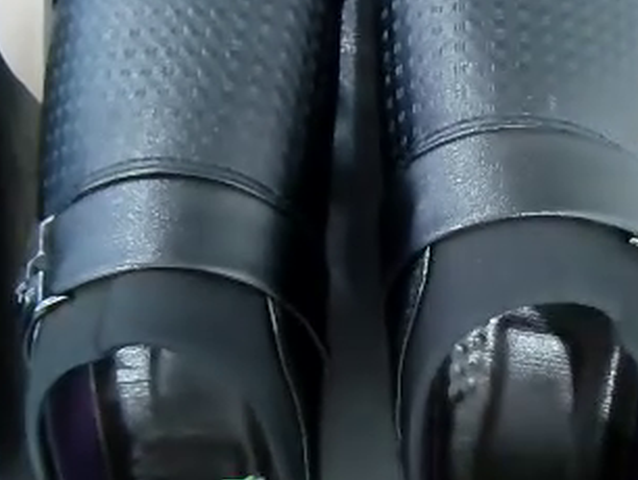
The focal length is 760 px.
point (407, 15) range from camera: 15.7cm
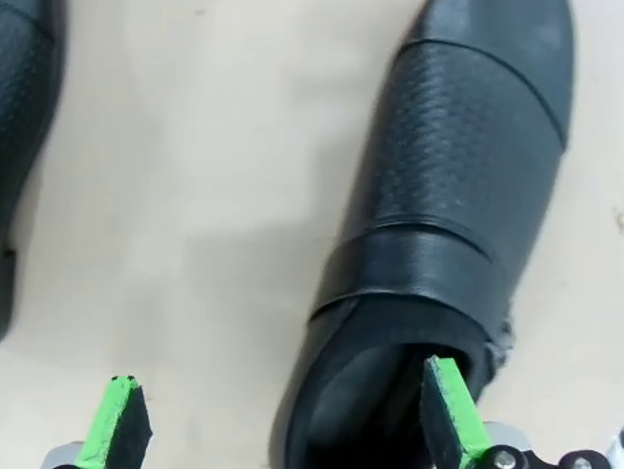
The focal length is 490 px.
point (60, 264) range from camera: 24.3cm
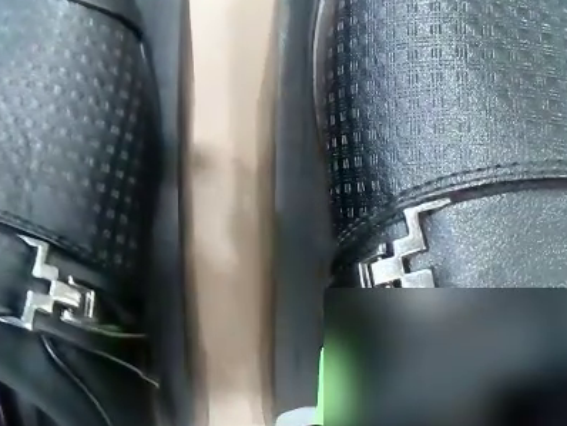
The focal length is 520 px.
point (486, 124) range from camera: 10.7cm
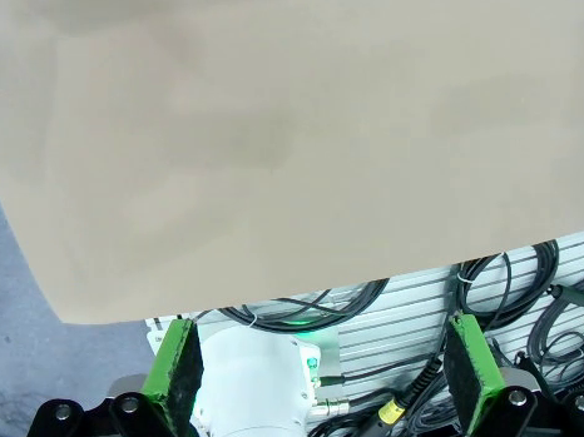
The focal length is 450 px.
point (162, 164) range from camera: 28.9cm
